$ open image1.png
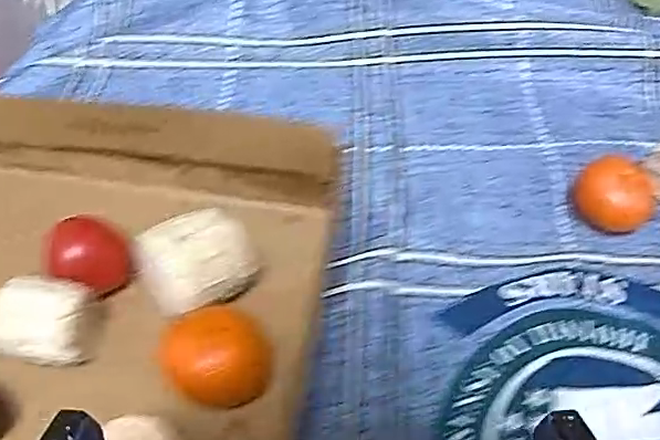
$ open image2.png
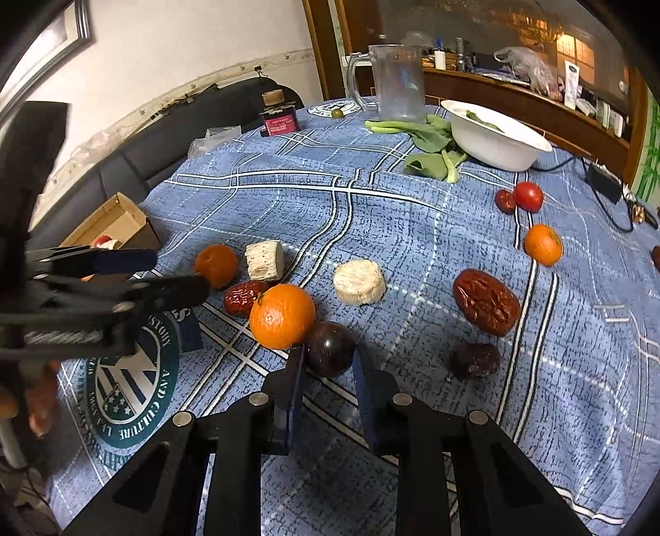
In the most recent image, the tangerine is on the left.
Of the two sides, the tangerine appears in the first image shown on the left.
